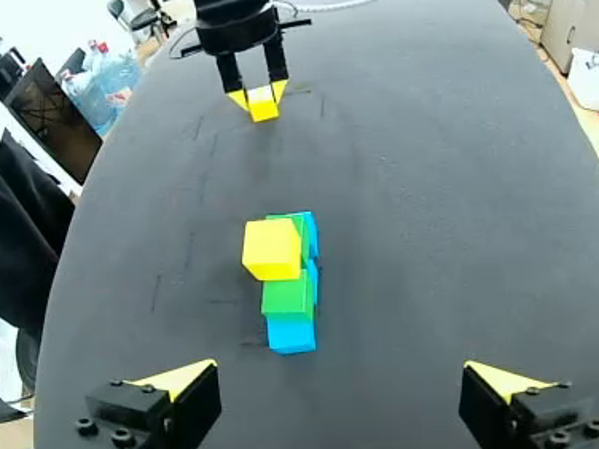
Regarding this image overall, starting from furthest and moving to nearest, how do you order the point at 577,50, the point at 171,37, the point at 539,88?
the point at 577,50, the point at 171,37, the point at 539,88

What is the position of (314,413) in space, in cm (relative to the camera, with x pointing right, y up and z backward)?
(0.8, -14.4, -22.8)

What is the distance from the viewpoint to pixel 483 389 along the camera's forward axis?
0.076 metres

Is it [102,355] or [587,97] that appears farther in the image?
[587,97]

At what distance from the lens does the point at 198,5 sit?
227 mm

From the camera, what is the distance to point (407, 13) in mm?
488

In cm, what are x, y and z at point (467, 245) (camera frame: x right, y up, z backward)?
(14.7, -1.8, -26.8)

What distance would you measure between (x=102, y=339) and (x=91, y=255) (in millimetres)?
110

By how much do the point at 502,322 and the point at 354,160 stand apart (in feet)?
0.696

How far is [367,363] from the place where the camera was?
0.239 metres

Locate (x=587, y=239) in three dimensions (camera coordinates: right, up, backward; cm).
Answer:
(28.1, -1.0, -24.0)

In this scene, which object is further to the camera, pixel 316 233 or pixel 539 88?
pixel 539 88

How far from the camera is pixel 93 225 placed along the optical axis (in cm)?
37.5

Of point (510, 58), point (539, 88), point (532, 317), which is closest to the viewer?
point (532, 317)

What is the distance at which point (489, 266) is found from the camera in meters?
0.254

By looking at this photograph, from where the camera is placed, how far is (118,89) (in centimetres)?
174.2

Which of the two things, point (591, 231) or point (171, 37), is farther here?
point (171, 37)

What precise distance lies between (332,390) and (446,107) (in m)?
0.330

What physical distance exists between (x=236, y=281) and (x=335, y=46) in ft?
1.218

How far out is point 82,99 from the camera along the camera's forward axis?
5.166 feet

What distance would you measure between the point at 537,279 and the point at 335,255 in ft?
0.606

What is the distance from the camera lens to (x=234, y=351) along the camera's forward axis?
265 millimetres

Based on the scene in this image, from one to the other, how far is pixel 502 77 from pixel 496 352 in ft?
1.200
